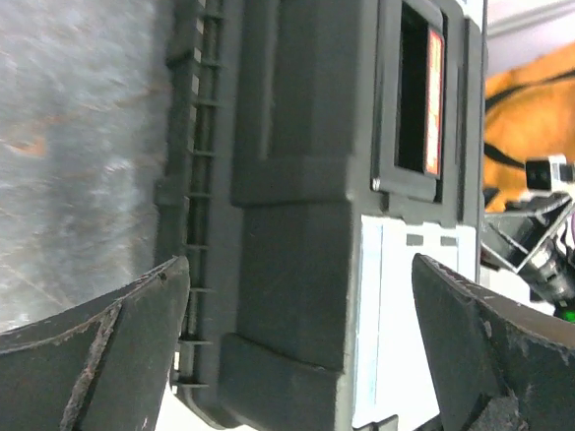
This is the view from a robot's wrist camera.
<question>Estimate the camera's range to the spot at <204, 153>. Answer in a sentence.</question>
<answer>The estimated depth of the spot at <204, 153> from the camera is 240mm.</answer>
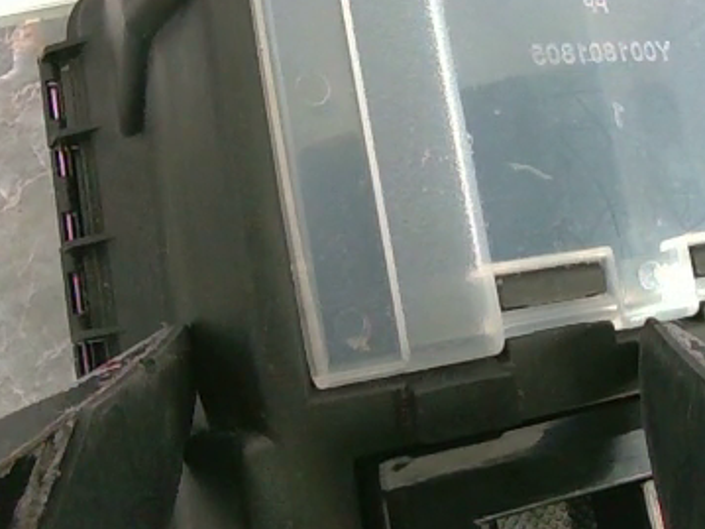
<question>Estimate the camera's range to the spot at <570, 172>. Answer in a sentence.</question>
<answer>The estimated depth of the spot at <570, 172> from the camera is 144mm.</answer>
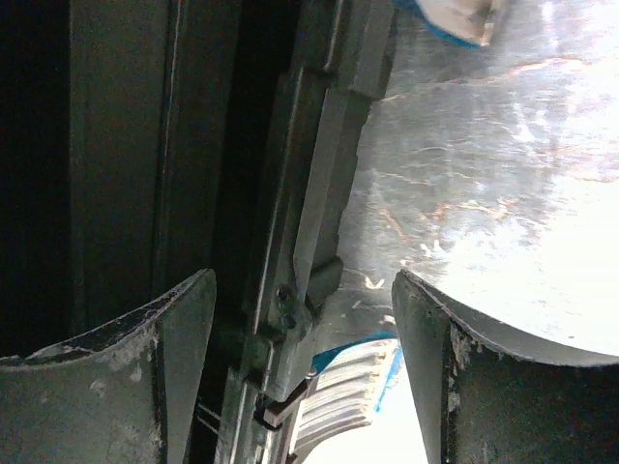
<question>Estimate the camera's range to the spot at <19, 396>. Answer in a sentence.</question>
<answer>The estimated depth of the spot at <19, 396> from the camera is 49mm.</answer>
